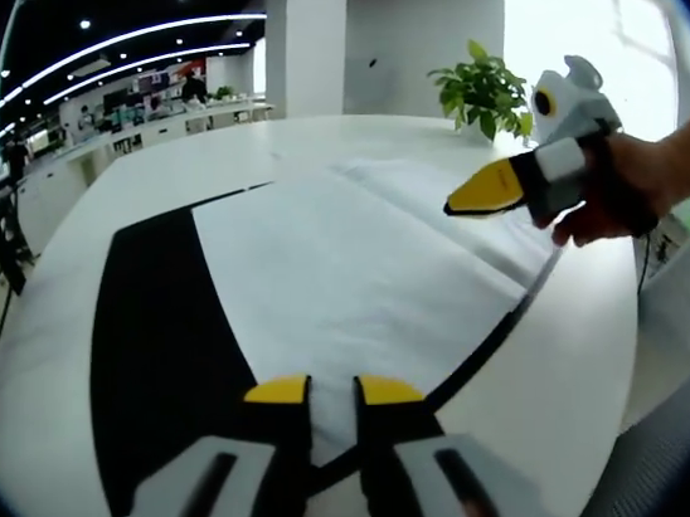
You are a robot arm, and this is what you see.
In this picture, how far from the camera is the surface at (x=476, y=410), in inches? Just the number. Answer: 4.3
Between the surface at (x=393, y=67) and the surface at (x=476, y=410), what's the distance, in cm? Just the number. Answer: 348.9
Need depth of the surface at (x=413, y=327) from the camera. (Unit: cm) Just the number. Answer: 14.9
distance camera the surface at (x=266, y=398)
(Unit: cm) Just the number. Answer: 8.5
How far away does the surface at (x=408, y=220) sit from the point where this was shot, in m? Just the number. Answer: 0.245
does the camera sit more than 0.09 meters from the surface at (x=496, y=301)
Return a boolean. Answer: true
